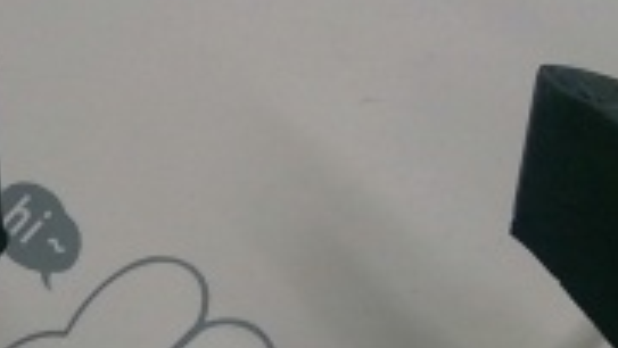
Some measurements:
**Please estimate how far the surface at x=561, y=189 lies from the surface at x=203, y=220. In metres, please.**
Estimated: 0.092 m.

**Which is more close to camera, the surface at x=609, y=93 or the surface at x=203, y=220?**
The nearer one is the surface at x=609, y=93.

**Camera distance of the surface at x=455, y=5, in metres?**
Approximately 0.194 m.

**I want to know how far the surface at x=575, y=196 is from the camera. In metres, please.**
0.098 m from the camera.

**Give me the range from the camera to the surface at x=561, y=189. In metres, please.**
Around 0.100 m.

**Find the depth of the surface at x=387, y=257. In metres, please.**
About 0.162 m.

**what is distance of the surface at x=254, y=312 to the camera
In metres, please.**
Roughly 0.159 m.

